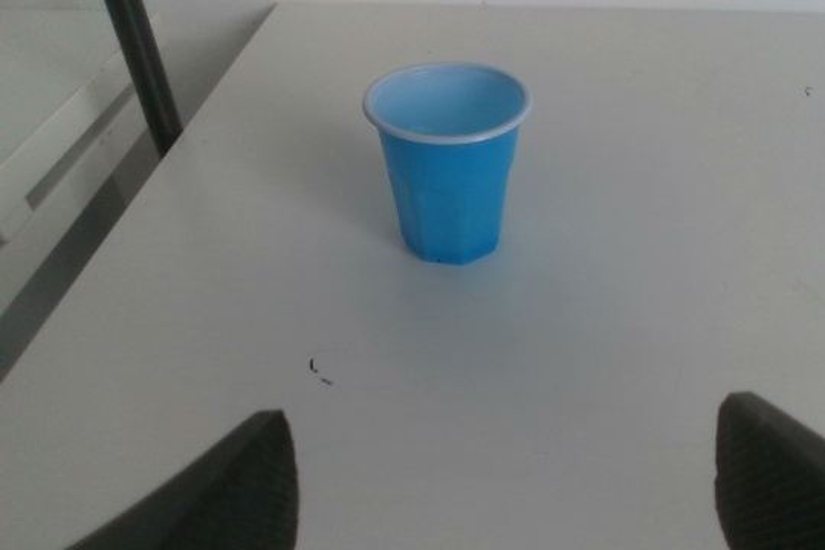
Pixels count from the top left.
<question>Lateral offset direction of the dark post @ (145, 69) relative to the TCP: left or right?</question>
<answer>Left.</answer>
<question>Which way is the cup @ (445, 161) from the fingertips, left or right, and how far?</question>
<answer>Left by 2.2 centimeters.</answer>
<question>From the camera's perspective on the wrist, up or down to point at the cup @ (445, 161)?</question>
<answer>Up.</answer>
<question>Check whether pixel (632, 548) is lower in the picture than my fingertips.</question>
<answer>Yes.</answer>
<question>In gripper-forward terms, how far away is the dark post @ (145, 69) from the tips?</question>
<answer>32.3 centimeters.</answer>
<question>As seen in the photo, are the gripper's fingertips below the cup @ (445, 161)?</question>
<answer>Yes.</answer>
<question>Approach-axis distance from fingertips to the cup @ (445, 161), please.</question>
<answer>19.2 centimeters.</answer>
